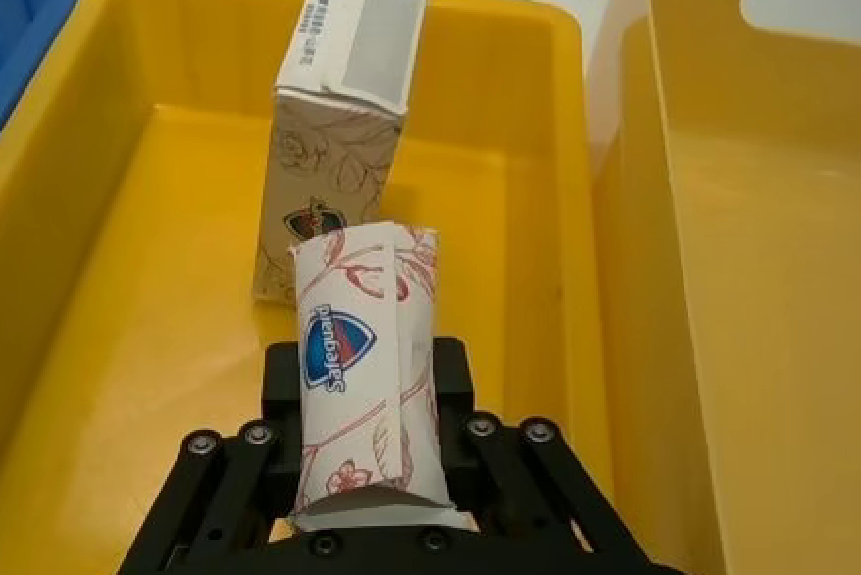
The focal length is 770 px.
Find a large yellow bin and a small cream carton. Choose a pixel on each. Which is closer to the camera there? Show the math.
Large yellow bin: pixel (783, 352), depth ≈ 28.6 cm
Small cream carton: pixel (342, 87), depth ≈ 17.3 cm
Compare the depths: 17.3 < 28.6
Answer: small cream carton
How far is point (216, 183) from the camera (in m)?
0.309
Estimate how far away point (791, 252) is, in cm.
31.1
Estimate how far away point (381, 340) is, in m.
0.154
